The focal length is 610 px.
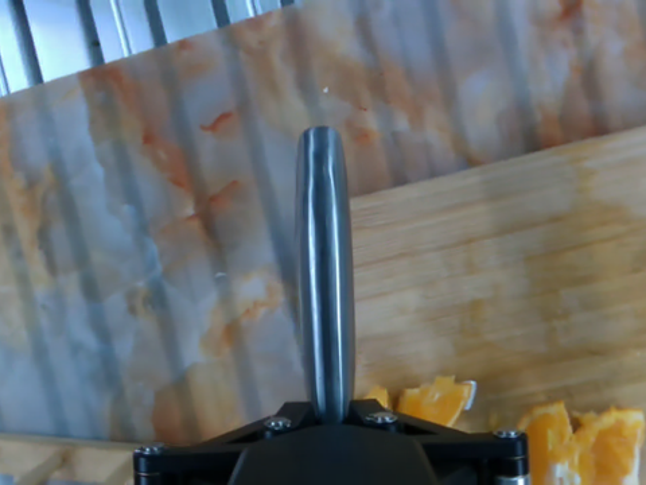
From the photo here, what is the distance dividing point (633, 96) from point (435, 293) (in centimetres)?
16.3

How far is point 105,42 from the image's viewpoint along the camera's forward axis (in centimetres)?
37.9

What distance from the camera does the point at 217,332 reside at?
37.8cm

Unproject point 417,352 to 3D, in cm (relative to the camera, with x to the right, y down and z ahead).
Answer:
(5.5, 6.4, 35.1)

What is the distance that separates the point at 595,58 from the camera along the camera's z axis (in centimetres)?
35.5

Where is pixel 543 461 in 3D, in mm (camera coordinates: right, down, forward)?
(115, 114, 314)

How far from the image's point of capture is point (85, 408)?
38.5 cm

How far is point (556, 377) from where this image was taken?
0.345 m

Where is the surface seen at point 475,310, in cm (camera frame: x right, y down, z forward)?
(8.8, 3.9, 34.8)

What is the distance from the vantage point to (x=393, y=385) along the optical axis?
352 millimetres

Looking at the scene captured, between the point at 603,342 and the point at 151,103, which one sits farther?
the point at 151,103

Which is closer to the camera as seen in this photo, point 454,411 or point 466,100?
point 454,411

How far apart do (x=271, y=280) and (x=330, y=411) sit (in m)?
0.230

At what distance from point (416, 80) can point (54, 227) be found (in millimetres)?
239

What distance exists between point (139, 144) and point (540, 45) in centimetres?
24.7

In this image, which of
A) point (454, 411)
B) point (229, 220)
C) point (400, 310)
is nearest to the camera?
point (454, 411)

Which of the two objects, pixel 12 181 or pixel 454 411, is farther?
pixel 12 181

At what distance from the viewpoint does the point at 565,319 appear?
0.344 meters

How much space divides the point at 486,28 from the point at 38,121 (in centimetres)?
27.7

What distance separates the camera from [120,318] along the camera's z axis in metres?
0.382

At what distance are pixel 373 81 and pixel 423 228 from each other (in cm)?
9.4

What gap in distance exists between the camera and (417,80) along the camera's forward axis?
14.30 inches

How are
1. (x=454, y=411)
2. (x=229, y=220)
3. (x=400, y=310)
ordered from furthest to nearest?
(x=229, y=220) → (x=400, y=310) → (x=454, y=411)
